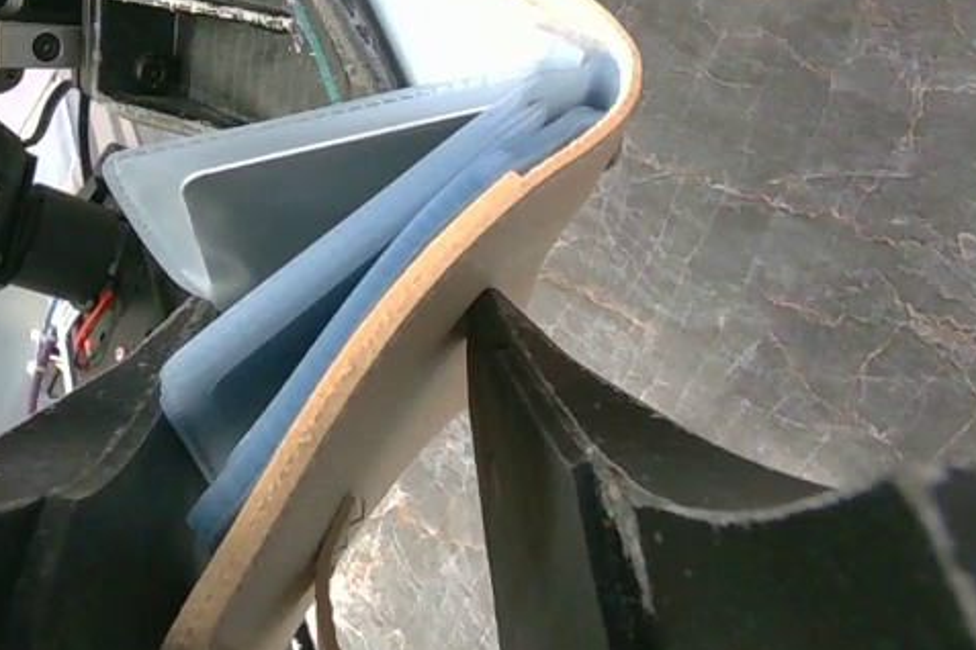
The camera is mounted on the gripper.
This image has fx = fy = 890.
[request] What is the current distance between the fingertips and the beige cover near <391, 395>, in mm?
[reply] About 42 millimetres.
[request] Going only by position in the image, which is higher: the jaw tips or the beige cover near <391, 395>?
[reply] The jaw tips.
